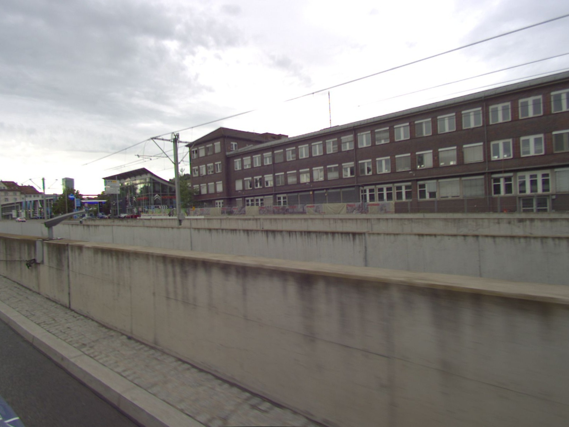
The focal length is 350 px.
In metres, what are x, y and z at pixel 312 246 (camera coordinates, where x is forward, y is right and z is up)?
(13.80, 1.04, -1.24)

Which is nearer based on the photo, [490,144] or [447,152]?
[490,144]

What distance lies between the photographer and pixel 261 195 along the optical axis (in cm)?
6292

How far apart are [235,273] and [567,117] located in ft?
122

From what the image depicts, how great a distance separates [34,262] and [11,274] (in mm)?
1808

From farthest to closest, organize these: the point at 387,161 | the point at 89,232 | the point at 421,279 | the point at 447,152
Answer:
the point at 387,161
the point at 447,152
the point at 89,232
the point at 421,279

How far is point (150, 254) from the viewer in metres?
21.9

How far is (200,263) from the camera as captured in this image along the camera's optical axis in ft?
60.5

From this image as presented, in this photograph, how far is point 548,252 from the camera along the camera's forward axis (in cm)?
925

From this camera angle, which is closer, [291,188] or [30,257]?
[30,257]

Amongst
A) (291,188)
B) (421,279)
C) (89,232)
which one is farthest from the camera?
(291,188)

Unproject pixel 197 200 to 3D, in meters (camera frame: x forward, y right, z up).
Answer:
(74.71, -18.56, 2.69)

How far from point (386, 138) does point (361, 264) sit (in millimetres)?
38663

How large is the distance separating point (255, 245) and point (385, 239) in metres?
6.04

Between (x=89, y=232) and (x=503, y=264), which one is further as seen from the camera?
(x=89, y=232)

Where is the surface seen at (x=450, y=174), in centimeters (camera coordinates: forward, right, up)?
(4274, 1933, 446)

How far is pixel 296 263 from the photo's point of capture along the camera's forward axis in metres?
14.3

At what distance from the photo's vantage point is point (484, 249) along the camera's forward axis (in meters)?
10.1

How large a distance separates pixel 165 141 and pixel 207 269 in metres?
13.3

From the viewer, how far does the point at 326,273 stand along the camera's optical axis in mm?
13376

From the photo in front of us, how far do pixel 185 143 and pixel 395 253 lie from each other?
844 inches

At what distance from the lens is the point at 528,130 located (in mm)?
37722

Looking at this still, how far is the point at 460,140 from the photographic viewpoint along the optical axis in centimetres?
4189
